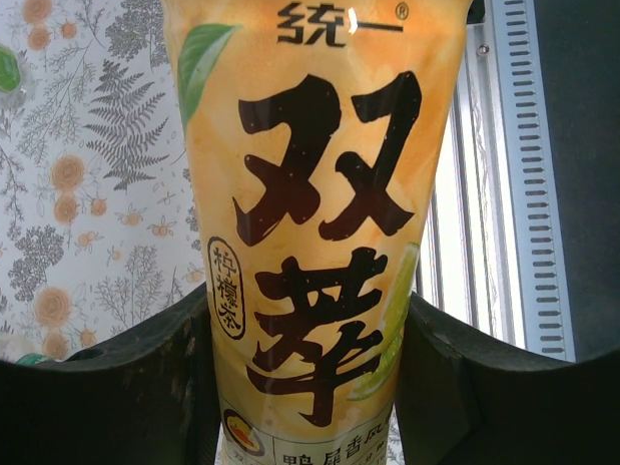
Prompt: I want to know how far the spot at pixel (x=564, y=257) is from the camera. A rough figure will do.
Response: Depth: 362 millimeters.

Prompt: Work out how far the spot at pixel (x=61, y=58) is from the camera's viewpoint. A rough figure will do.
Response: It's 452 millimeters away.

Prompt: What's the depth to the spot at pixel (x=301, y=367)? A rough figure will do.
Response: 91 millimeters from the camera.

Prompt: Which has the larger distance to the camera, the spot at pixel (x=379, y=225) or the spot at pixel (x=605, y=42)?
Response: The spot at pixel (x=605, y=42), it's more distant.

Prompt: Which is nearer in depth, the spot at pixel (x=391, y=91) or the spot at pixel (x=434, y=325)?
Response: the spot at pixel (x=391, y=91)

